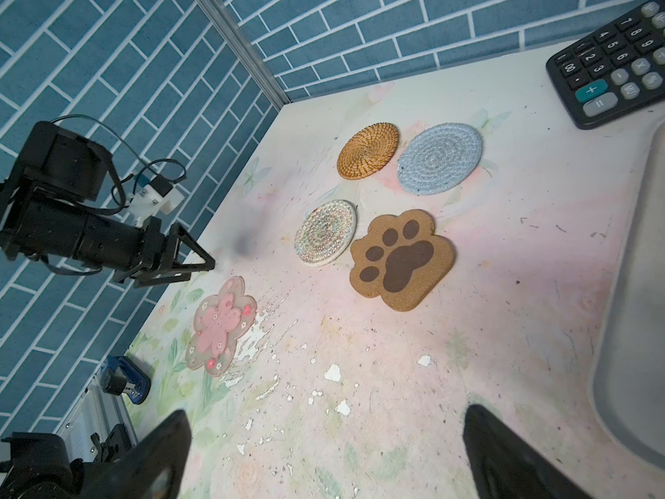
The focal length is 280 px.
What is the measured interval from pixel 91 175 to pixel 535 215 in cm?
46.1

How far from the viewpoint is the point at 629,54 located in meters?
0.29

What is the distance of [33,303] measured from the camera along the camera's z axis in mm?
508

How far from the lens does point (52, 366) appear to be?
1.780ft

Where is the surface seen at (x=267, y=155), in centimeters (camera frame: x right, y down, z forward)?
(-15.2, -20.3, 65.9)

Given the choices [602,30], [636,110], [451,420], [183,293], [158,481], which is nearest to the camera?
[158,481]

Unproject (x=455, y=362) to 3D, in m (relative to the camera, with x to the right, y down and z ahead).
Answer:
(0.110, 0.095, 0.252)

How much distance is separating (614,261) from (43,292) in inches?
32.78

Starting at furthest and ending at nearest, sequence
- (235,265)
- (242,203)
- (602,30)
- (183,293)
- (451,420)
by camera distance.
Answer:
1. (242,203)
2. (183,293)
3. (235,265)
4. (602,30)
5. (451,420)

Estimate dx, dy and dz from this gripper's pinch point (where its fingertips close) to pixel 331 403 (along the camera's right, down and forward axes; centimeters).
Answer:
(0.3, 9.9, 20.0)

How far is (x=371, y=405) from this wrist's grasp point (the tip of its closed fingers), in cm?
20.4

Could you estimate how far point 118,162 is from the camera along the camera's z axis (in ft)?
1.86

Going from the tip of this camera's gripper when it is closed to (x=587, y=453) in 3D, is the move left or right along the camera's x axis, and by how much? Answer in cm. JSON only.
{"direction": "right", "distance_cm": 17.3}

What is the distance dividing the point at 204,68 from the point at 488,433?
797 mm

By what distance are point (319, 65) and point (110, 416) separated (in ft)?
2.56

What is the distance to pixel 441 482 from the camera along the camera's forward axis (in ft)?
0.71

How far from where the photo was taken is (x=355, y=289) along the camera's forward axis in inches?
13.56

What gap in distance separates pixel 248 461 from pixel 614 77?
0.53 meters

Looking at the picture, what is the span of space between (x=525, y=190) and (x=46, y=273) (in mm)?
780

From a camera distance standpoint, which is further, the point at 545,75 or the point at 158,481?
the point at 545,75

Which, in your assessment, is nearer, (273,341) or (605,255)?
(605,255)

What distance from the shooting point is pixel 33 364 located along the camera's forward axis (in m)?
0.52

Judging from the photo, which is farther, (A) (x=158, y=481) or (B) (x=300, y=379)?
(B) (x=300, y=379)

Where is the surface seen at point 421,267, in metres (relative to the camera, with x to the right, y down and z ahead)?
(0.098, 0.020, 0.311)

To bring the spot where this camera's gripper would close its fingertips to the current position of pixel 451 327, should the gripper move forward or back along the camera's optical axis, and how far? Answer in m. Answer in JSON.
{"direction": "forward", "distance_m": 0.177}

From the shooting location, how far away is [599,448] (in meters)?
0.18

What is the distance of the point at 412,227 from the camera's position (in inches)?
13.53
